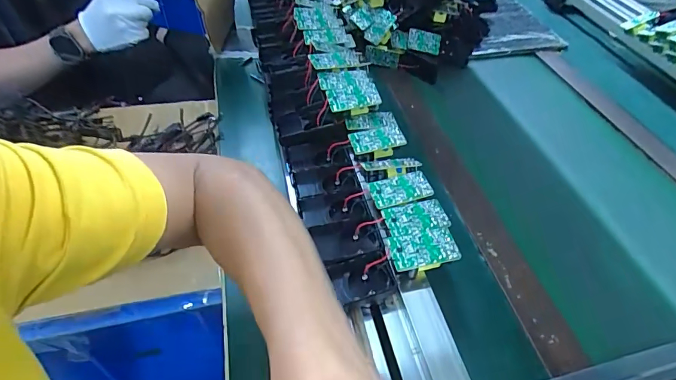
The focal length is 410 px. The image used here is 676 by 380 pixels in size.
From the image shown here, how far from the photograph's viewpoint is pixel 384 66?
76.5 cm

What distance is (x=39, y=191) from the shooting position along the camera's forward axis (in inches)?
9.57

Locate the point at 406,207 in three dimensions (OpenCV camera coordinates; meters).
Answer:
(0.072, 0.018, 0.413)

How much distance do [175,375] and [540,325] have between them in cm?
49.0

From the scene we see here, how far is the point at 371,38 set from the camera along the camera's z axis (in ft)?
2.468

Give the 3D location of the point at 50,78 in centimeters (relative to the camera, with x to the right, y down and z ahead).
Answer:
(-47.5, -18.8, 74.9)

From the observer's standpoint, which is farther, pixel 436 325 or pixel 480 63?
pixel 480 63

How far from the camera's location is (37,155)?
25.7 cm

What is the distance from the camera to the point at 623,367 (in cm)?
37.2

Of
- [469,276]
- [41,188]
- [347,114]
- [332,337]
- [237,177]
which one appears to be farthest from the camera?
[347,114]

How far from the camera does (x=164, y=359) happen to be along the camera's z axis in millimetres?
568

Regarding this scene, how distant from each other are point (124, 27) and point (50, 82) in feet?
0.506

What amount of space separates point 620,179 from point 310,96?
52.4 centimetres

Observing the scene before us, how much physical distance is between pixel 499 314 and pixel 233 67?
0.624 metres

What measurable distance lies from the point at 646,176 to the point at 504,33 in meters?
0.414

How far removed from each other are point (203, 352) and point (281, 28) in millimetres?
494

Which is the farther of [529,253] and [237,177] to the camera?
[529,253]

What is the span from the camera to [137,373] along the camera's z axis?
1.916 feet

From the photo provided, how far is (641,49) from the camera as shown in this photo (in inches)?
29.53

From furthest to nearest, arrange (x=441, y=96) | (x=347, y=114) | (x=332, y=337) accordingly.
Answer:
(x=441, y=96) → (x=347, y=114) → (x=332, y=337)

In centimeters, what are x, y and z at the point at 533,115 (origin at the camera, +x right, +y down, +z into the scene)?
(37.4, -14.1, 73.9)

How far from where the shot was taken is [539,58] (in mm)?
806

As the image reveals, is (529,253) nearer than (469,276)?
No
